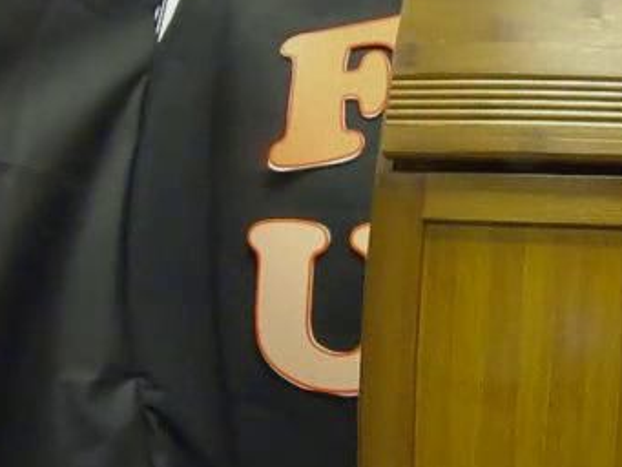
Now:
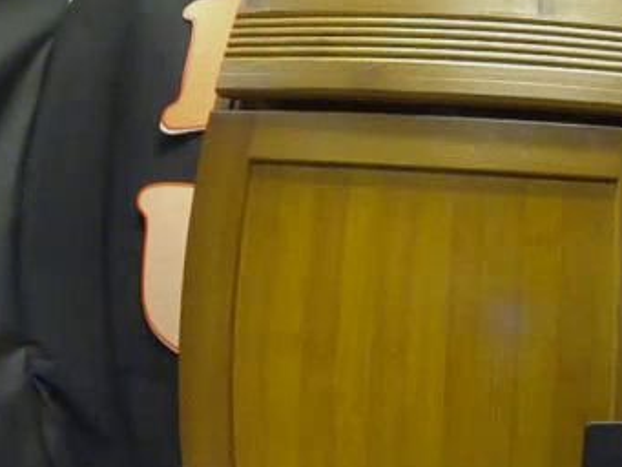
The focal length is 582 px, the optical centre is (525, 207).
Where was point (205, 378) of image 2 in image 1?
[386, 422]
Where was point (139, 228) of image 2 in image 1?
[250, 264]
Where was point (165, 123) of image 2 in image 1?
[272, 160]
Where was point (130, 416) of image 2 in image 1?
[236, 441]
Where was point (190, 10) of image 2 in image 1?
[287, 46]
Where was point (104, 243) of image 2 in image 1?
[213, 277]
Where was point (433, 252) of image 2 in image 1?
[606, 302]
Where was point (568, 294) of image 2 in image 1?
out of view
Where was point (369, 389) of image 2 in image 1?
[546, 429]
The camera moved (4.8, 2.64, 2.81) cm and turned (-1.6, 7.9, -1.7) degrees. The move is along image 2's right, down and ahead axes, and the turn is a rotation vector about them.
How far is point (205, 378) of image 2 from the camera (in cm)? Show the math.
Match in image 1: (386, 422)
Lens distortion: too large to triangulate
Depth by eye ≈ 28.0 cm
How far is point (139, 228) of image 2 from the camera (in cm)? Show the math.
Match in image 1: (250, 264)
Lens distortion: too large to triangulate
Depth by eye ≈ 82.4 cm
